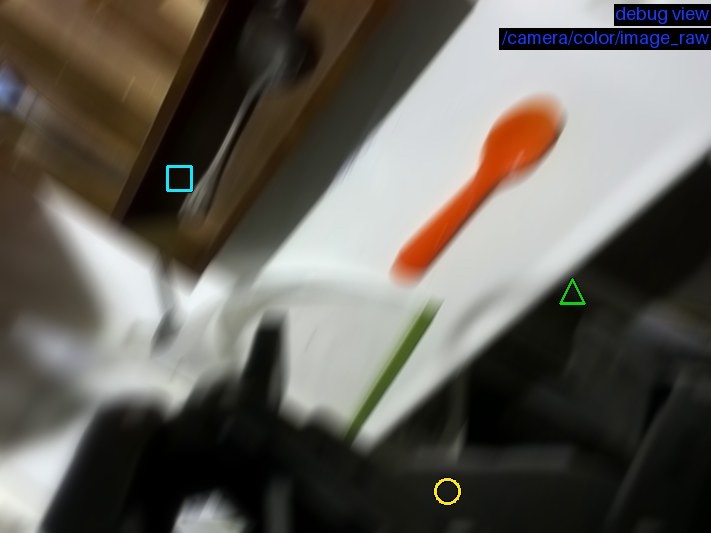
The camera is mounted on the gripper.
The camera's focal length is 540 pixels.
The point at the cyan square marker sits 0.399 metres from the camera.
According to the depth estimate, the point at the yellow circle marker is 0.086 metres from the camera.
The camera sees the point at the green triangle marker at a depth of 1.266 metres.
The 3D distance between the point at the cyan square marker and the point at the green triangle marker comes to 1.076 metres.
